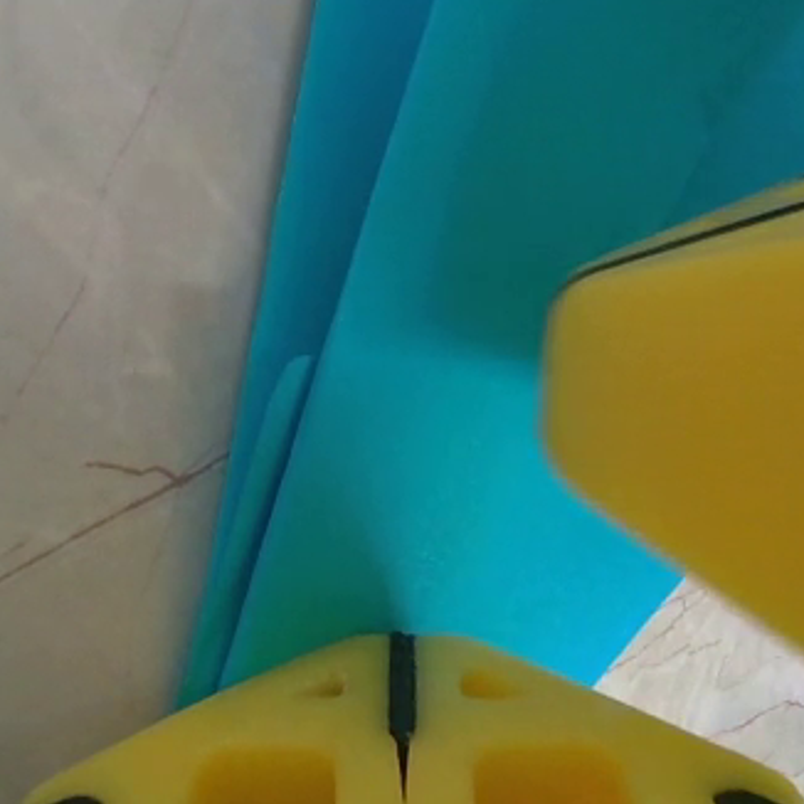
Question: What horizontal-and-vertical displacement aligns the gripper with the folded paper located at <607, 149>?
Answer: Right by 0.021m / up by 0.045m

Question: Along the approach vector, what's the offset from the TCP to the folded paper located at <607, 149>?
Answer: Approx. 0.029m

